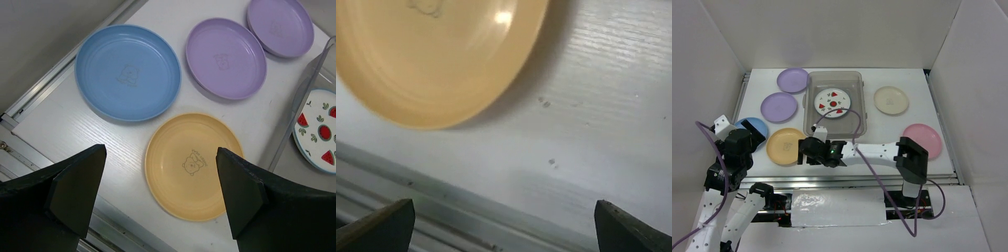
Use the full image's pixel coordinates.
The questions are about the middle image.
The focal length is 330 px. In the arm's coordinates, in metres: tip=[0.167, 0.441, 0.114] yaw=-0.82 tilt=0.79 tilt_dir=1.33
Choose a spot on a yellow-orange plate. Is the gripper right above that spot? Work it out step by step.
Yellow-orange plate: at (421, 36)
Going straight down, the gripper lands at: (568, 169)
Offset right in the image ≈ -0.117 m
Offset up in the image ≈ 0.093 m
Image right, in the arm's axes = (cos(yaw), sin(yaw)) = (cos(-0.82), sin(-0.82)) = (0.682, -0.731)
Image up, in the arm's axes = (-sin(yaw), cos(yaw)) = (0.731, 0.682)
Move = offset right × image right + offset up × image up = -0.117 × (0.682, -0.731) + 0.093 × (0.731, 0.682) = (-0.012, 0.149) m
New position = tip + move = (0.167, 0.441) + (-0.012, 0.149) = (0.155, 0.590) m
Distance to move = √((-0.012)² + 0.149²) = 0.149 m
Lined up (within 0.02 m)? 0.149 ≥ 0.02, so no
